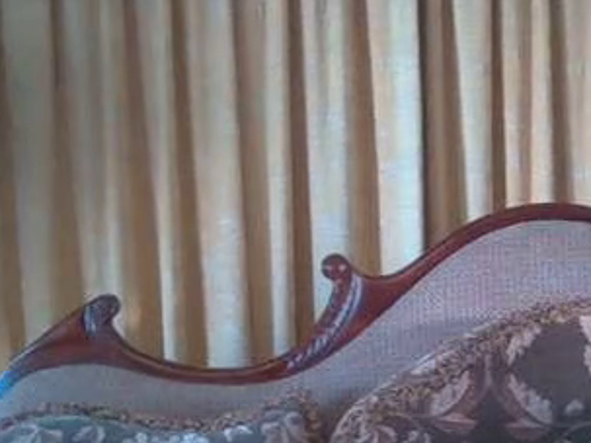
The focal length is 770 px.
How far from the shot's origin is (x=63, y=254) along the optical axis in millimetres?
2483

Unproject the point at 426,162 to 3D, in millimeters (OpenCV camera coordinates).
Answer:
(400, -177, 2328)

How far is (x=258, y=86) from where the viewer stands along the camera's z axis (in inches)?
95.20

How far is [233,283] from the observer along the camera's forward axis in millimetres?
2394

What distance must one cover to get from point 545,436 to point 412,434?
0.884 feet

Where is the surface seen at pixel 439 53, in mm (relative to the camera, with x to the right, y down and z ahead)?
(448, -514, 2385)

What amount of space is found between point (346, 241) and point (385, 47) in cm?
59.4

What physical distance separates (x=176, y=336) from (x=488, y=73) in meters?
1.267

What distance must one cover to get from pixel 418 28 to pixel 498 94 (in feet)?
1.049

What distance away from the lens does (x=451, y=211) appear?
2376 mm

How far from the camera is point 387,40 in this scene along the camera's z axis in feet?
7.759

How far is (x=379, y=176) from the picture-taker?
236.6cm

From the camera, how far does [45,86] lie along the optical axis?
248.8 centimetres

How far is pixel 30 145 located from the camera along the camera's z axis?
8.168 ft

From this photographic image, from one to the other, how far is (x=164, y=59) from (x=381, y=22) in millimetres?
662

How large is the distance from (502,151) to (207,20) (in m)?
0.979

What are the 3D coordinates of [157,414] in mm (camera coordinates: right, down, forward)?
(-305, 431, 1721)

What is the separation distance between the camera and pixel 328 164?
237.8cm
